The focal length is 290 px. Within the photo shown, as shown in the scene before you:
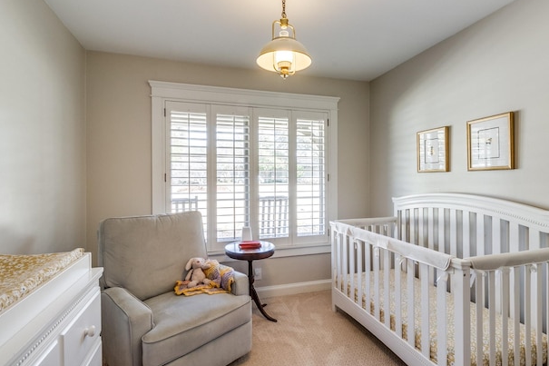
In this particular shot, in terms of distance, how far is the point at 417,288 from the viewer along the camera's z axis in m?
2.30

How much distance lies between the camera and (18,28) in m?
1.59

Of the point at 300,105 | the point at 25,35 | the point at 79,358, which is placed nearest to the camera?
the point at 79,358

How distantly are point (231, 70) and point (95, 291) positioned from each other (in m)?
2.40

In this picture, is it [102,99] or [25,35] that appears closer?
[25,35]

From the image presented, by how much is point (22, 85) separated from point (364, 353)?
2.76 meters

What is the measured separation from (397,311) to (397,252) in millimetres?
388

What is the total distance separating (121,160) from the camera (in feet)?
8.72

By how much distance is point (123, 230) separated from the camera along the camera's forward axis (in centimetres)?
206

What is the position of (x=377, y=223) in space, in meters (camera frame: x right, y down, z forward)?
(1.00, 0.40, 2.80)

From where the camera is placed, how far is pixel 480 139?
2134mm

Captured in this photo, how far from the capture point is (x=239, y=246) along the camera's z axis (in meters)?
2.56

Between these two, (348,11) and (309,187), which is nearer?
(348,11)

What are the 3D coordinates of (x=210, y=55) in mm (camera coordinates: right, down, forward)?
(-593, -1186, 2704)

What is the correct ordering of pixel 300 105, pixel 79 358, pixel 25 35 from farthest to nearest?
pixel 300 105 → pixel 25 35 → pixel 79 358

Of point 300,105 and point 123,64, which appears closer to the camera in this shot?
point 123,64

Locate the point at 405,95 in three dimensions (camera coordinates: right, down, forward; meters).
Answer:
(1.31, -0.87, 2.90)

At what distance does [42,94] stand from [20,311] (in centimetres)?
165

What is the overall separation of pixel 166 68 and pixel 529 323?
326cm

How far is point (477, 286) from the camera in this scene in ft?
4.66

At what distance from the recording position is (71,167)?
2.30 metres

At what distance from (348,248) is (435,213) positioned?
0.82 meters

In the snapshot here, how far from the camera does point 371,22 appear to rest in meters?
2.15
